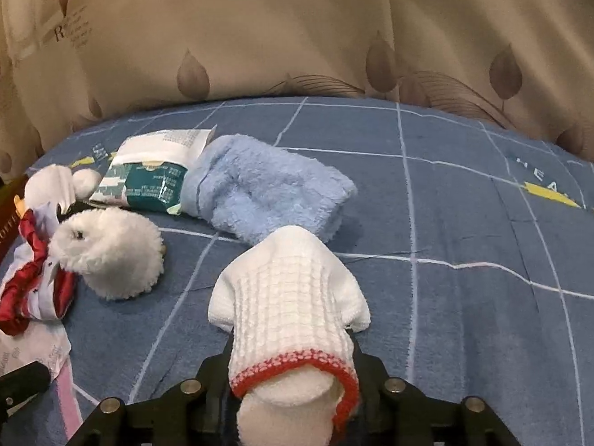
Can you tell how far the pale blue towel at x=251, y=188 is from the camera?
About 155 mm.

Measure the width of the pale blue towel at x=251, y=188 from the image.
About 57 mm.

